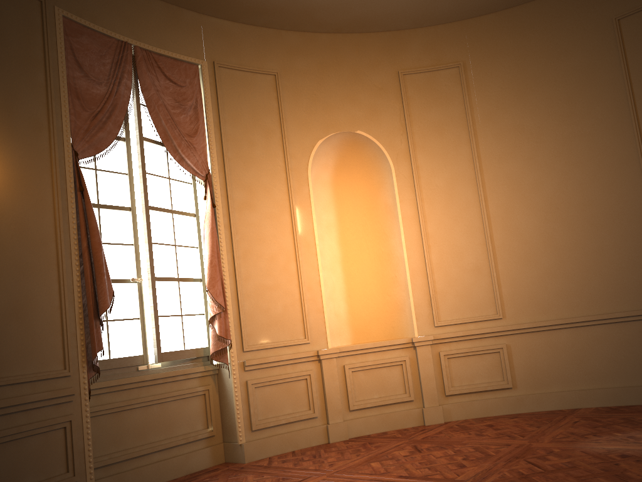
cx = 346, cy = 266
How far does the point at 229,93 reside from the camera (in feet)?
17.9

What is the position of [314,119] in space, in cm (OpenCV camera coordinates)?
(-34, -155, 586)

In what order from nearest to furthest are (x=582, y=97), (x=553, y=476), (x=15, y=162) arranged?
(x=553, y=476)
(x=15, y=162)
(x=582, y=97)

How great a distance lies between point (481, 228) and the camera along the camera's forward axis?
5.89 m

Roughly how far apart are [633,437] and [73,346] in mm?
4106

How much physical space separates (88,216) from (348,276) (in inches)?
113

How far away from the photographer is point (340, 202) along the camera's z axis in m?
6.29

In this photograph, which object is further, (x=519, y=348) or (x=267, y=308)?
(x=519, y=348)

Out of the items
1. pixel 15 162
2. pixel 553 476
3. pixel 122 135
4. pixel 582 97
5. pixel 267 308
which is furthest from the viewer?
pixel 582 97

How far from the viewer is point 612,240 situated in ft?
18.0

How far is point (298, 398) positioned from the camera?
17.4 feet

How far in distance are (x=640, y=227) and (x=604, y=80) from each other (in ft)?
5.02

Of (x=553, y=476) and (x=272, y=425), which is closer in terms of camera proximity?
(x=553, y=476)

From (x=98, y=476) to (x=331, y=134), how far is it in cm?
383

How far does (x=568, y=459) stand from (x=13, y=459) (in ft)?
11.6

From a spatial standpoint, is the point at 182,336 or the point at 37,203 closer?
the point at 37,203

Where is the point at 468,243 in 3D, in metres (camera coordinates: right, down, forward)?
(1.29, -0.25, 5.90)

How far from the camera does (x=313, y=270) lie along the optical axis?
5.59m

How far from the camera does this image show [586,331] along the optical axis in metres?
5.54

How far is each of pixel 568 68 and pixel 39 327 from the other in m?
5.38

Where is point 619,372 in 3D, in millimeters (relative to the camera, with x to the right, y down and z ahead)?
(2652, 1026, 5399)

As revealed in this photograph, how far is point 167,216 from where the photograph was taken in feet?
16.3

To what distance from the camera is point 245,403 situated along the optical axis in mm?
5020
